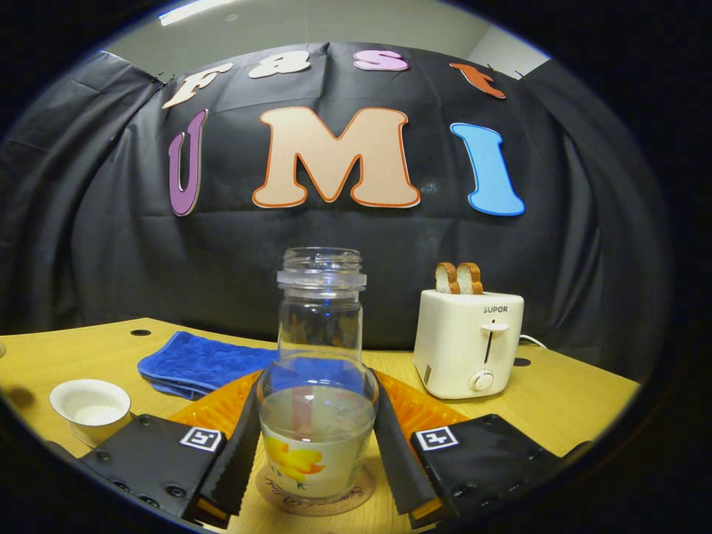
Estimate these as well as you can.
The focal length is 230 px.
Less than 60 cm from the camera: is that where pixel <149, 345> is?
yep
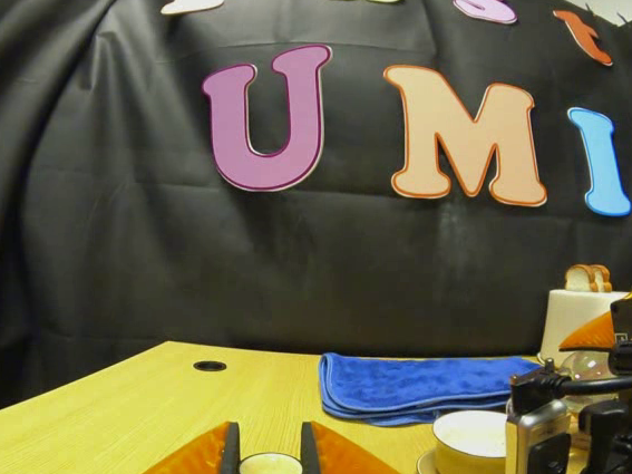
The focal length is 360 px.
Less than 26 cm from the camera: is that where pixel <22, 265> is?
nope
